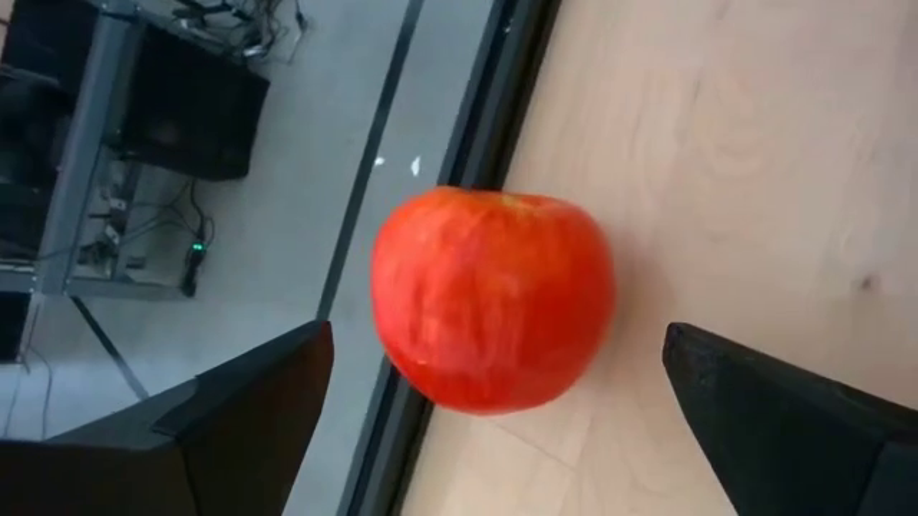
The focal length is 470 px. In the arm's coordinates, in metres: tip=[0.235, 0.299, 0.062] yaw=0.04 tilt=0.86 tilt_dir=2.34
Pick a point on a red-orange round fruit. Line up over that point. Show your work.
Red-orange round fruit: at (491, 300)
Where the gripper would land: (527, 346)
Gap right in the image ≈ -0.005 m
Gap up in the image ≈ 0.011 m
Image right, in the arm's axes = (cos(yaw), sin(yaw)) = (cos(0.04), sin(0.04)) = (0.999, 0.040)
Image up, in the arm's axes = (-sin(yaw), cos(yaw)) = (-0.040, 0.999)
Move = gap right × image right + gap up × image up = -0.005 × (0.999, 0.040) + 0.011 × (-0.040, 0.999) = (-0.005, 0.011) m
Target = tip + move = (0.235, 0.299) + (-0.005, 0.011) = (0.230, 0.310) m
Distance to move = √((-0.005)² + 0.011²) = 0.012 m
Lined up before moving (within 0.02 m)? 0.012 < 0.02, so yes
